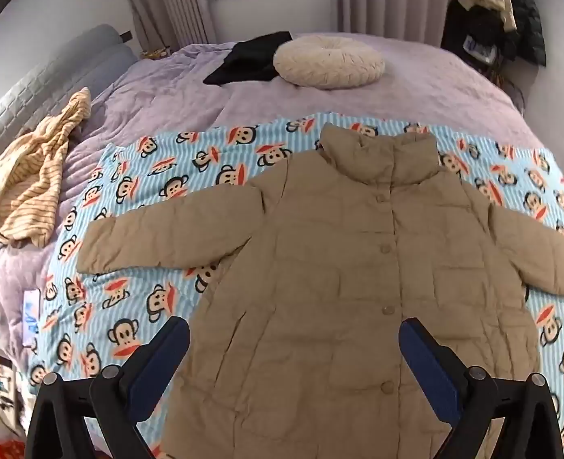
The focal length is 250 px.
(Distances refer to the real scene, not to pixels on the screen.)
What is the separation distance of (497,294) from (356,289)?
0.796 feet

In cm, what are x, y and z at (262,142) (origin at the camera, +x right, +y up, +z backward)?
(-4.7, 20.3, -55.7)

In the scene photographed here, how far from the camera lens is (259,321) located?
0.321m

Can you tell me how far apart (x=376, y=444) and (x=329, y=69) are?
836mm

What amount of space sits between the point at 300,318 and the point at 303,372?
73 mm

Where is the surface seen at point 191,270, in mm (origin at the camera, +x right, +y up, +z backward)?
(-161, -71, -416)

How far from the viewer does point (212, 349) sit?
0.305 meters

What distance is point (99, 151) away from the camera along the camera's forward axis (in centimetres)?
67.7

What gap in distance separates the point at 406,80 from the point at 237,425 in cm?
100.1

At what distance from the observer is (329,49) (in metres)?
0.633

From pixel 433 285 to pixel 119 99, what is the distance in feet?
4.249

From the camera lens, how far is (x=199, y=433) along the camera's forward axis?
0.781 feet

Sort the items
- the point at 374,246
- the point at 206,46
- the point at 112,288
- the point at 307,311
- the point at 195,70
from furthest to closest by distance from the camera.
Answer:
the point at 206,46, the point at 195,70, the point at 112,288, the point at 374,246, the point at 307,311

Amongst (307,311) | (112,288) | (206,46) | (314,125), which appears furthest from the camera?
(206,46)

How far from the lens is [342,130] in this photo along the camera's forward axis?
0.457 m

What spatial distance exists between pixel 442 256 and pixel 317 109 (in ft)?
1.592

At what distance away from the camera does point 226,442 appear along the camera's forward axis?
0.226m

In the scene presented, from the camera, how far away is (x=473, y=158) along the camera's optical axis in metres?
0.456

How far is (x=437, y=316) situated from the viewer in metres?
0.282

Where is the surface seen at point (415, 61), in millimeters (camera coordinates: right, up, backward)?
(564, 748, -789)

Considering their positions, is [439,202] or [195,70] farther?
[195,70]

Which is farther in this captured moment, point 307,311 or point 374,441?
point 307,311
